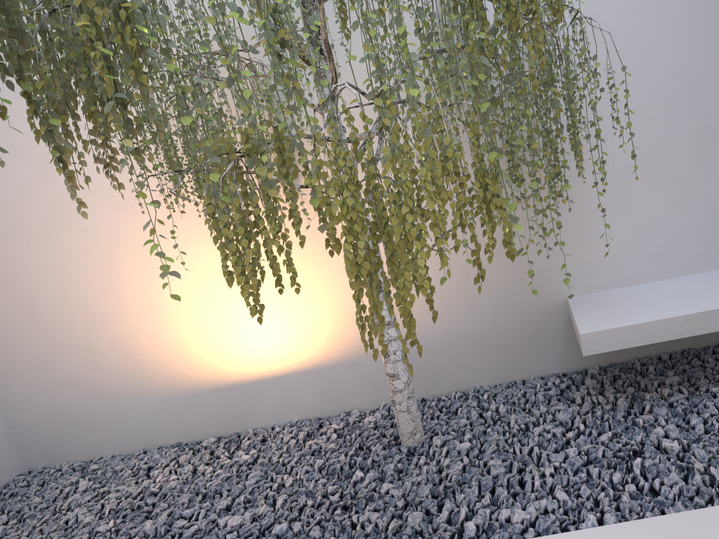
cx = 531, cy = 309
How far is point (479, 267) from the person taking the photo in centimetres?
173

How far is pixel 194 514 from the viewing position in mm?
2473

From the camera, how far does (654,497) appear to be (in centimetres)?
203

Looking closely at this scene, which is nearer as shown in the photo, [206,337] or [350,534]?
[350,534]

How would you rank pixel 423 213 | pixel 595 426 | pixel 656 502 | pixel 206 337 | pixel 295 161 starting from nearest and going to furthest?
pixel 423 213
pixel 656 502
pixel 595 426
pixel 295 161
pixel 206 337

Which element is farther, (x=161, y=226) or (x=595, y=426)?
(x=161, y=226)

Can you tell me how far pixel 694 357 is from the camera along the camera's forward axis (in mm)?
3119

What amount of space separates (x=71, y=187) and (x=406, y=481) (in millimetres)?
1522

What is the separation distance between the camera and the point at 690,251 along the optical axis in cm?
313

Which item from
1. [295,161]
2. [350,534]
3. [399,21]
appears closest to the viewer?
[399,21]

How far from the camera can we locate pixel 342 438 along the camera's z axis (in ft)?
9.87

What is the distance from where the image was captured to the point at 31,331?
318cm

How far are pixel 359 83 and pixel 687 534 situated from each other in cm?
250

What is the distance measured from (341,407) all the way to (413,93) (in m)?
2.31

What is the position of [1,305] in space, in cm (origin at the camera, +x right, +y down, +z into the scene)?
(-279, -2, 314)

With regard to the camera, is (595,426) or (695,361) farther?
(695,361)

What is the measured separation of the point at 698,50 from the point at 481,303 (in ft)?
5.44

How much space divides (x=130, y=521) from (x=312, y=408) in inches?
38.3

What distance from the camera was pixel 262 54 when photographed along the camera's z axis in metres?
2.86

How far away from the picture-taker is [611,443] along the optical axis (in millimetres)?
2390

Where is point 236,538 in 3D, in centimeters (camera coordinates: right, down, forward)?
(-109, 88, 225)

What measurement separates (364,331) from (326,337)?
1.57 m

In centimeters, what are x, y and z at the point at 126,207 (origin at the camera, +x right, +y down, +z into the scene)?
(-206, -52, 303)
